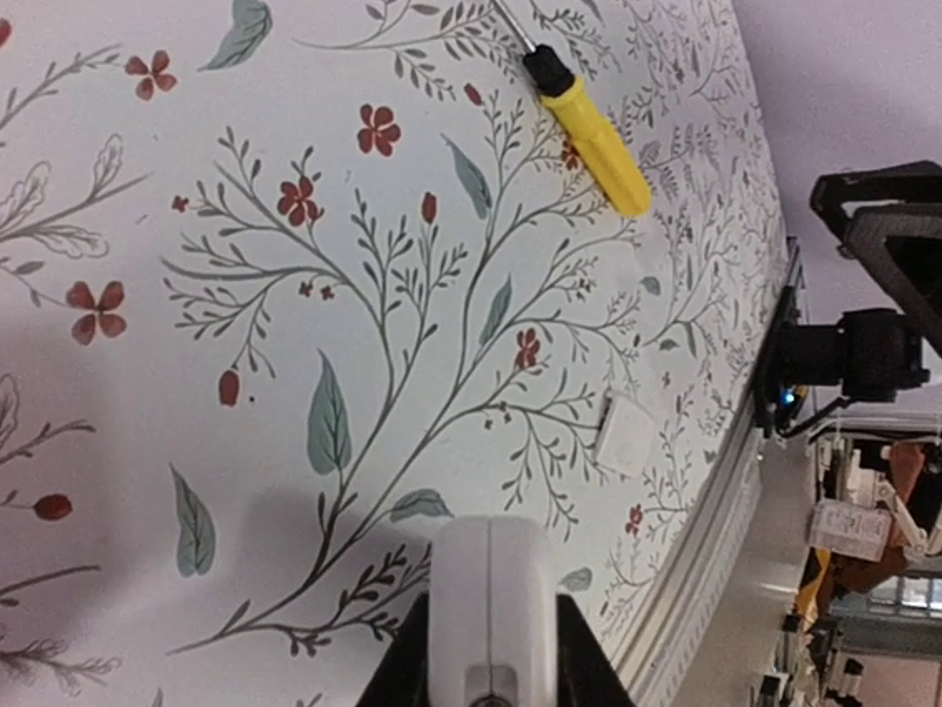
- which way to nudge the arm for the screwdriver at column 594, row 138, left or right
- right
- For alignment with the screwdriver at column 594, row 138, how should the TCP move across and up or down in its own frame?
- right by 0.042 meters, up by 0.061 meters
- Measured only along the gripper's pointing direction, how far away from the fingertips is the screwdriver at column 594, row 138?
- approx. 0.176 meters
